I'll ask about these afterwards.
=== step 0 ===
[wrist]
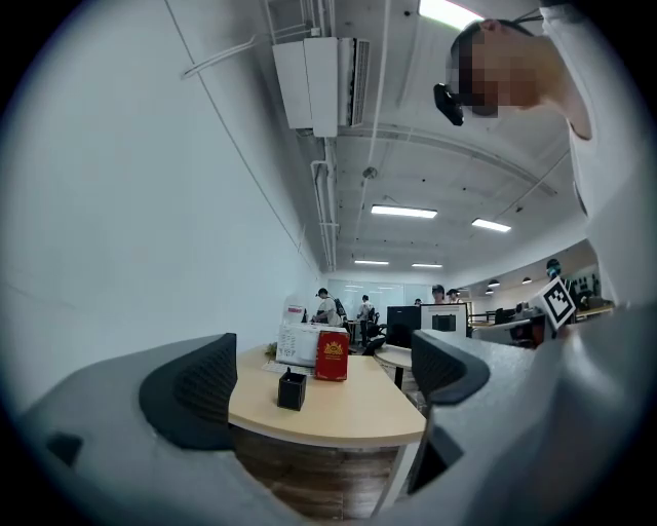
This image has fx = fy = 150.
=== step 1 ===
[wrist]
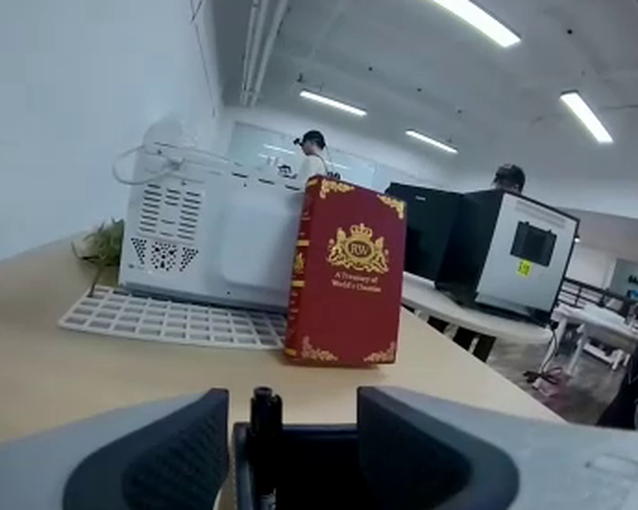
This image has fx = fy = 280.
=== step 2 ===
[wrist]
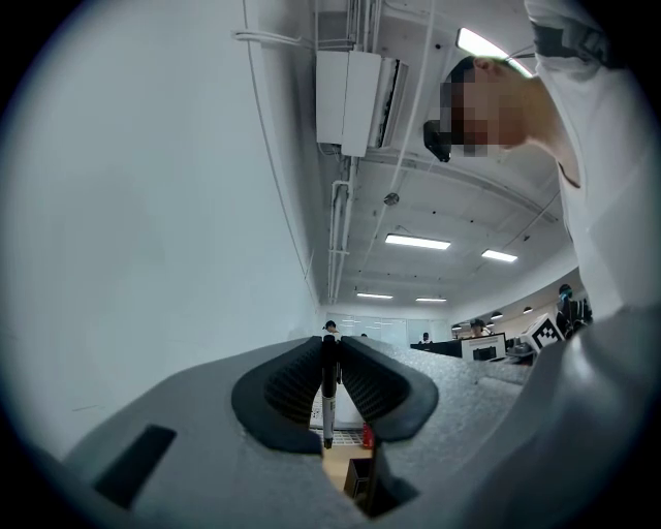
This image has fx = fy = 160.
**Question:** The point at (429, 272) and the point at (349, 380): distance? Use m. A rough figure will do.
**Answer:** 6.0 metres

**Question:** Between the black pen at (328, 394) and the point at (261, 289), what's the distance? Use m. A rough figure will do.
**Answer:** 1.1 metres

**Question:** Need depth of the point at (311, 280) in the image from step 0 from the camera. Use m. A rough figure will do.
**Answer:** 4.2 metres

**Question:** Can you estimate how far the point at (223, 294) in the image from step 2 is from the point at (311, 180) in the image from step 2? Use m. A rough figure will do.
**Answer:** 2.0 metres

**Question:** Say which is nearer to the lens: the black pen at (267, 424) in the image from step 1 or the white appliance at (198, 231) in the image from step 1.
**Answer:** The black pen

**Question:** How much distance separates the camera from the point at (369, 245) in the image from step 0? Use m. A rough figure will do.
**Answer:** 5.9 metres

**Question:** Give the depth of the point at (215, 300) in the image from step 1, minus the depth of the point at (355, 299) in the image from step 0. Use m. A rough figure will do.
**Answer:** -4.9 metres

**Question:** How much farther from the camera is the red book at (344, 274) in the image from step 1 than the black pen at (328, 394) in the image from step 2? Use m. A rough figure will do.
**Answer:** 0.3 metres

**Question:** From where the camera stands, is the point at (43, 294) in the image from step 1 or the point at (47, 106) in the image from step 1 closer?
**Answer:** The point at (43, 294) in the image from step 1

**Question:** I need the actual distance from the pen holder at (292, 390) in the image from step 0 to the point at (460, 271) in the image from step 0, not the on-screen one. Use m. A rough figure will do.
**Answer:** 7.2 metres

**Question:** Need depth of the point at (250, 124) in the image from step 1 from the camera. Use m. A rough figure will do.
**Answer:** 5.0 metres

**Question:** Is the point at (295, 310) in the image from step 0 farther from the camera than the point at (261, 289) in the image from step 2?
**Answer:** Yes

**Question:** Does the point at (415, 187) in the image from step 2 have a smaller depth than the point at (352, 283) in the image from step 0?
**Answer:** Yes

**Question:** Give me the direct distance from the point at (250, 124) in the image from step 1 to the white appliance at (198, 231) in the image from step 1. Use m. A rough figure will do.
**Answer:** 5.3 metres

